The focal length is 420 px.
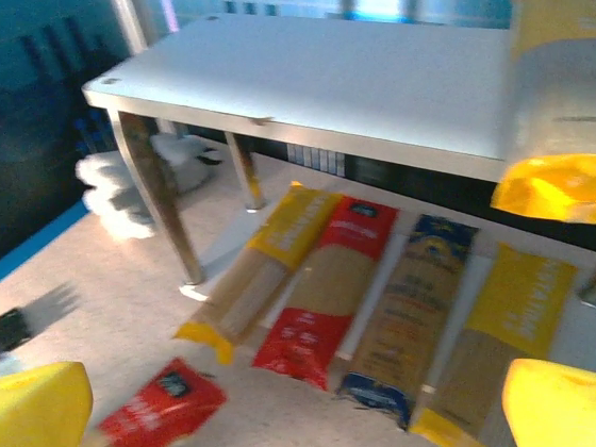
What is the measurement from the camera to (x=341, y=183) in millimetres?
780

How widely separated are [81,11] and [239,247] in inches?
20.60

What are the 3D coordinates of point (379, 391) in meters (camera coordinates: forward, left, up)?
(0.402, -0.079, -0.162)

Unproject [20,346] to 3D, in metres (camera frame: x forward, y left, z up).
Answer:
(0.585, 0.399, -0.177)

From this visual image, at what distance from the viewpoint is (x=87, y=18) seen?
0.738 m

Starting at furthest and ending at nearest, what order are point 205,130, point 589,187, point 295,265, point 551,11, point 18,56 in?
point 205,130, point 18,56, point 295,265, point 551,11, point 589,187

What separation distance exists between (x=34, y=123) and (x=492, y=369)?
31.03 inches

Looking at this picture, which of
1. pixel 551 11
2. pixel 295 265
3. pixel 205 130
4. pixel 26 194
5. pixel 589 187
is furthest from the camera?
pixel 205 130

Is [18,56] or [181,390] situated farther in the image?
[18,56]

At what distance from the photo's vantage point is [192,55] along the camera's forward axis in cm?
39.4

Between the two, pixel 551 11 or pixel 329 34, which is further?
pixel 329 34

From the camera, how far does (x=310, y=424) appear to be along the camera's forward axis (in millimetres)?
476

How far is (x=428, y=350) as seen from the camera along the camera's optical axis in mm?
436

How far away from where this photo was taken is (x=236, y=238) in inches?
24.03

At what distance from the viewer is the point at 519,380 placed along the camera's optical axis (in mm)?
88

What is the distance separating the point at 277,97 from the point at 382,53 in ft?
0.347

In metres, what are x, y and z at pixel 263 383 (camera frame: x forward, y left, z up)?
(0.515, 0.043, -0.200)

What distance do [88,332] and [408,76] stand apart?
1.791ft

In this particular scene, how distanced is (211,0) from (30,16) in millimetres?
291

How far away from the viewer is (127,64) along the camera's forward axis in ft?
1.298

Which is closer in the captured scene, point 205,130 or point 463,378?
point 463,378

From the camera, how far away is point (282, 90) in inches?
12.64

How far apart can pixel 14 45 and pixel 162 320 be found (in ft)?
1.643
